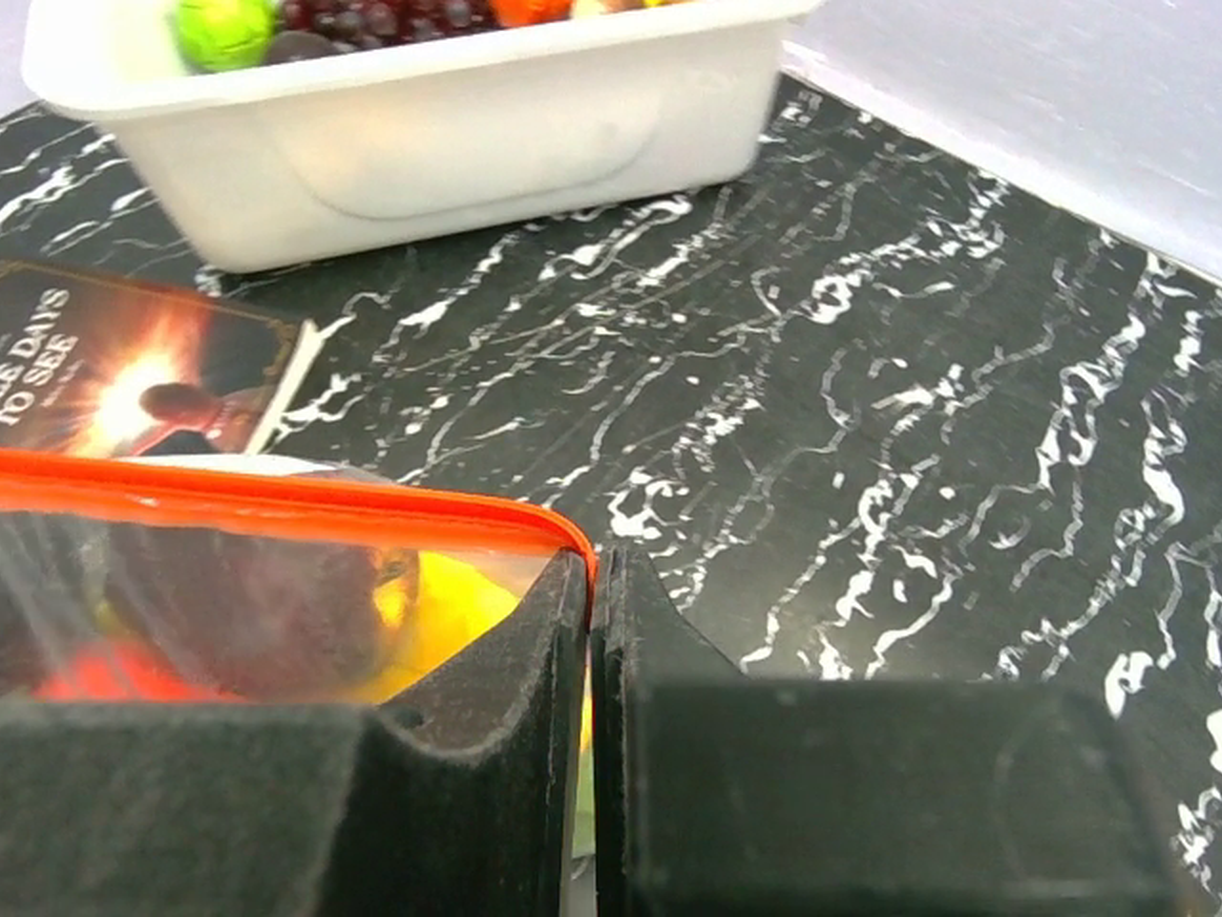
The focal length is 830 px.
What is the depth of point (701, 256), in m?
0.540
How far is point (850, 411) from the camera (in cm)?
47.6
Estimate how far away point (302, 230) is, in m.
0.495
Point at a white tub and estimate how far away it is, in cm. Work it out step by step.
Location: (306, 161)
Edge pixels: (113, 135), (758, 135)
Size in the image = 758 - 113 = 645 px
Actual size: about 37.0 cm
Depth = focal length * actual size / size in the image = 830 * 37.0 / 645 = 47.6 cm
